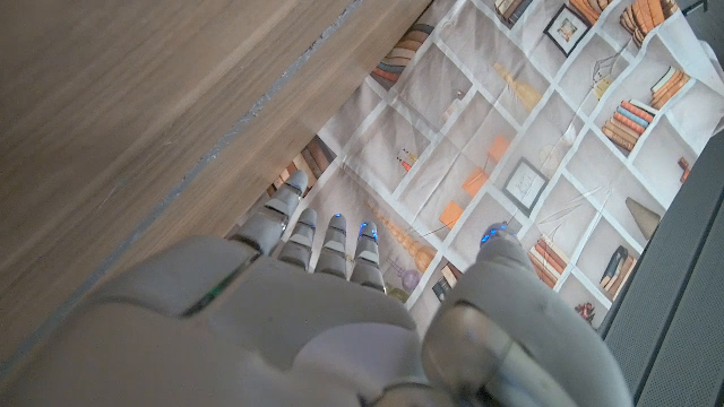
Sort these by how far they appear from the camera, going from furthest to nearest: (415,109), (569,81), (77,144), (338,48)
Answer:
(569,81), (415,109), (338,48), (77,144)

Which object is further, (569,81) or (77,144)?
(569,81)

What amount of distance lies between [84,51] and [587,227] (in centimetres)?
88.3

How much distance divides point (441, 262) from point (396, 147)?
10.58 inches

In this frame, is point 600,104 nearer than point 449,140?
No

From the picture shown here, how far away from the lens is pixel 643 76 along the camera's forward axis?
0.69 metres

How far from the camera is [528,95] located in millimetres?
635

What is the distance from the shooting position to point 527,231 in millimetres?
617

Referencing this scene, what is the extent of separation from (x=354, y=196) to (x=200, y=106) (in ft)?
1.22

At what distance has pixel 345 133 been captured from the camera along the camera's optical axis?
0.57 meters

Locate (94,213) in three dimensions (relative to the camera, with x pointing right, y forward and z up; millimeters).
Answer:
(-207, 192, 0)

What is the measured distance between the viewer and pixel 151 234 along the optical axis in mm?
277

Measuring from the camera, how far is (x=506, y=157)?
2.020 feet

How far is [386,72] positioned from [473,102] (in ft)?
0.72

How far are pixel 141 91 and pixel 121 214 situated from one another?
11.5 centimetres

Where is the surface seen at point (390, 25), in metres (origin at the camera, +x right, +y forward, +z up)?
(0.046, 0.478, 0.326)

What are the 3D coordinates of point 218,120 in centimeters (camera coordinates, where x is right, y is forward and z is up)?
(-14.1, 24.2, 8.1)

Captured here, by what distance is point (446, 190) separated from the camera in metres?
0.60

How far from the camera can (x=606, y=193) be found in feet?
2.17

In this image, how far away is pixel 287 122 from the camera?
0.38 m

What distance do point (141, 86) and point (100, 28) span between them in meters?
0.04

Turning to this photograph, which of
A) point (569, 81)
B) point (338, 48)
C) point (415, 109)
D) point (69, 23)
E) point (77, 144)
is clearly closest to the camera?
point (69, 23)

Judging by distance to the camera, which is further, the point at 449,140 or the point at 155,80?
the point at 449,140
